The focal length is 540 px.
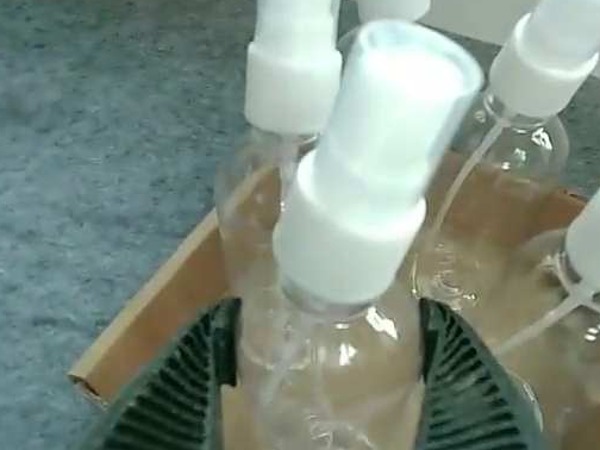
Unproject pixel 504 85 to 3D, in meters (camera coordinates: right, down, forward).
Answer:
(0.054, -0.037, 0.138)

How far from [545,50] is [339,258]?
0.081 metres

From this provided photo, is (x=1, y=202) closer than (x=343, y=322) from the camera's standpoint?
No

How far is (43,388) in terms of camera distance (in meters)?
0.201

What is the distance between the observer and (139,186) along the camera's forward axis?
0.260 m

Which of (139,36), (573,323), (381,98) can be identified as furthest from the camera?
(139,36)

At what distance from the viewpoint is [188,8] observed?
35.5 cm

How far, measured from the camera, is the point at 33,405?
0.197 metres

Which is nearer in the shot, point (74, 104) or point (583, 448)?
point (583, 448)

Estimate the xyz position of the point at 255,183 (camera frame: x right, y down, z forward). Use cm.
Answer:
(-1.2, -1.1, 14.4)

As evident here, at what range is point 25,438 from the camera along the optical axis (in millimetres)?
190

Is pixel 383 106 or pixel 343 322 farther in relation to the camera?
pixel 343 322

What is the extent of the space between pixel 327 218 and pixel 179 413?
0.127 feet

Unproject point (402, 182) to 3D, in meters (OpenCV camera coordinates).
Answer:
(0.014, -0.006, 0.073)

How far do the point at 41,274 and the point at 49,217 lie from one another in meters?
0.030

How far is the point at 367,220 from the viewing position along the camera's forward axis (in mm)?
77

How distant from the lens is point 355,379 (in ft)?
0.330

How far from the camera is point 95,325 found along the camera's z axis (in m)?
0.216

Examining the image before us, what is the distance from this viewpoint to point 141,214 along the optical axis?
250 millimetres

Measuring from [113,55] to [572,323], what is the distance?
0.291 m

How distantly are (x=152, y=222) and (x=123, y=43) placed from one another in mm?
140

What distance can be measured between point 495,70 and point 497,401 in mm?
92

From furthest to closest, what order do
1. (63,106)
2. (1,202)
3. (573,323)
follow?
(63,106) > (1,202) > (573,323)
